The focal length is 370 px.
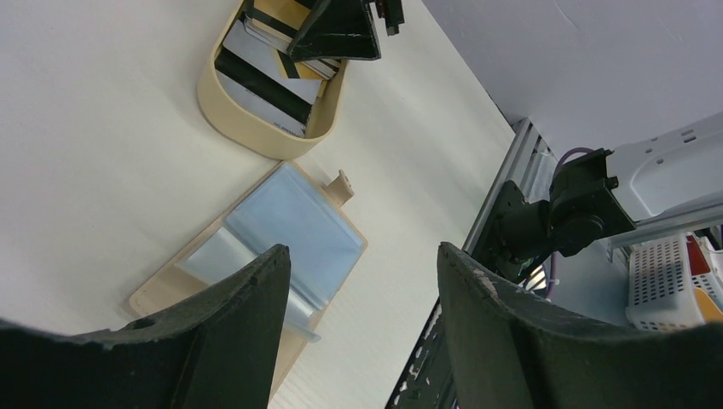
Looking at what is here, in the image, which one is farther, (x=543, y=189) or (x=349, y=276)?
(x=543, y=189)

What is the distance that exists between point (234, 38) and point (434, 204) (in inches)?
10.03

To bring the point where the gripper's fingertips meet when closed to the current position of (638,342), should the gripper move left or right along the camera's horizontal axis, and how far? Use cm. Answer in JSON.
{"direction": "right", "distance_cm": 3.2}

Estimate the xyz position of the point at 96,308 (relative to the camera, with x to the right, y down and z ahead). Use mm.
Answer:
(-146, 55, 196)

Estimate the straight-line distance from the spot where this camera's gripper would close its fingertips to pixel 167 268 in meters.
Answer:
0.14

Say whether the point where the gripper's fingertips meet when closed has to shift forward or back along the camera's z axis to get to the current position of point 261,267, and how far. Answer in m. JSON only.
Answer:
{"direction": "back", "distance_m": 0.037}

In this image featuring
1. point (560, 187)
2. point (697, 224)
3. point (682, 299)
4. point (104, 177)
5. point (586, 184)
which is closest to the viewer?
point (104, 177)

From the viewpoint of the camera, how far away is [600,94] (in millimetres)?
601

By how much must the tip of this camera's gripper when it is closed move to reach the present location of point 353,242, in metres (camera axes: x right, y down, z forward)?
(-0.010, 0.012, 0.164)

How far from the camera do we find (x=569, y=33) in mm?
573

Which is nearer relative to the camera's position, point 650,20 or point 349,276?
point 349,276

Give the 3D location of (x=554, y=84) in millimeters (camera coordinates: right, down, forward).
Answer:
(320, -207, 626)

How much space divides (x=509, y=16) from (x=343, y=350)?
0.58 metres

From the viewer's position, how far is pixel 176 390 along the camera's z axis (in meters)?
0.06

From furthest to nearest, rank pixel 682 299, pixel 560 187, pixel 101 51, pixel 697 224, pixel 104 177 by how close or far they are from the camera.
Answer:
pixel 697 224 > pixel 682 299 > pixel 560 187 > pixel 101 51 > pixel 104 177

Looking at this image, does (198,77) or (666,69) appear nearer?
(198,77)

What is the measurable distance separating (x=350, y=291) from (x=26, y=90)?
0.25m

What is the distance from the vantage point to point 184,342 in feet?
0.20

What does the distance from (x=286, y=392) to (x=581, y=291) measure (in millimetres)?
505

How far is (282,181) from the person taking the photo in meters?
0.28

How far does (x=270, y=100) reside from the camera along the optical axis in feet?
0.98

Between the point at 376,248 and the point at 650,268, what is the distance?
2.017ft

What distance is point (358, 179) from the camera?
0.35 metres

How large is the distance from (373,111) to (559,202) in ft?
0.71

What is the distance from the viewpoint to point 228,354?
8.1cm

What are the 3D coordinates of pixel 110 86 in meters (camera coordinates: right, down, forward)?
(-0.168, -0.078, 0.239)

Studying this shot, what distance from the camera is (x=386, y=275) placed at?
33.3cm
